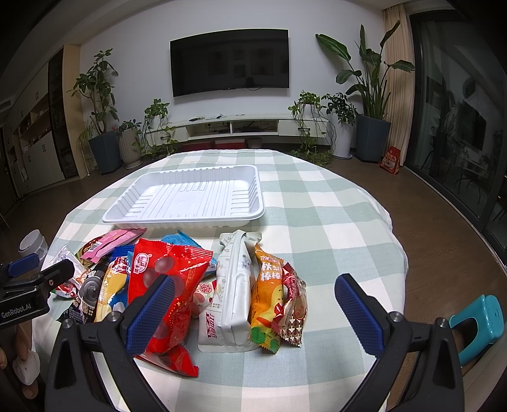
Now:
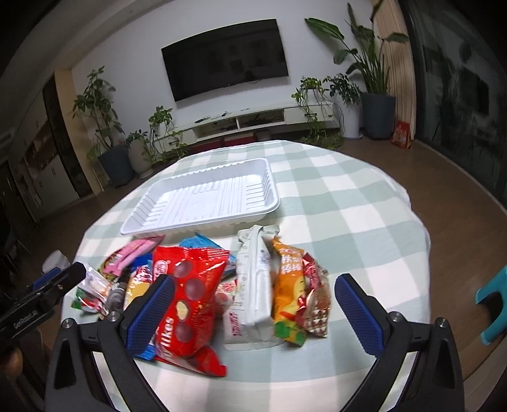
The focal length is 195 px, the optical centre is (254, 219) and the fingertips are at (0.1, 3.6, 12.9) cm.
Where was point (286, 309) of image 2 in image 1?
[263, 316]
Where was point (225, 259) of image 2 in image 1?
[207, 259]
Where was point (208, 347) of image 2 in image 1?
[182, 346]
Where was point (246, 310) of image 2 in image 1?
[223, 312]
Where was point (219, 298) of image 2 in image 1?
[196, 298]
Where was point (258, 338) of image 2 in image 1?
[232, 342]
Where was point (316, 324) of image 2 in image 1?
[291, 333]
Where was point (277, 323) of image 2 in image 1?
[253, 328]
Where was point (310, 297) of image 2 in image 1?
[287, 306]
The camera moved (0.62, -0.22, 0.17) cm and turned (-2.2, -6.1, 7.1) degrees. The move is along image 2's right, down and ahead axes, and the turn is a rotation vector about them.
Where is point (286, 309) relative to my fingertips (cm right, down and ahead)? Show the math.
In image 1: (263, 316)
Lens distortion: small
Corrected for the turn = (263, 316) rotated by (2.2, 6.1, -7.1) degrees = (295, 305)
Parallax in x = 295 - 286 = 9 px, too small to triangulate
Depth by eye ~ 14.4 cm
Right of the camera ~ 2.6 cm
Down from the camera ~ 7.3 cm
Offset = (right, down, depth) - fingertips = (2.6, 7.3, 14.4) - (0.1, 3.6, 12.9) = (2.5, 3.7, 1.5) cm
If I closed now, would that point be between the fingertips? no
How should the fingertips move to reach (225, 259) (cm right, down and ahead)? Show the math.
In image 1: (207, 259)
Lens distortion: small
Corrected for the turn = (207, 259) rotated by (2.2, 6.1, -7.1) degrees = (233, 255)
Parallax in x = 233 - 225 = 8 px, too small to triangulate
Depth by eye ~ 15.0 cm
Right of the camera = (x - centre x) * depth / focal length = (225 - 254) * 15.0 / 195 = -2.2 cm
Down from the camera = (y - centre y) * depth / focal length = (259 - 219) * 15.0 / 195 = 3.1 cm
Offset = (right, down, depth) - fingertips = (-2.2, 3.1, 15.0) - (0.1, 3.6, 12.9) = (-2.3, -0.5, 2.1) cm
If I closed now, would that point be between the fingertips? no
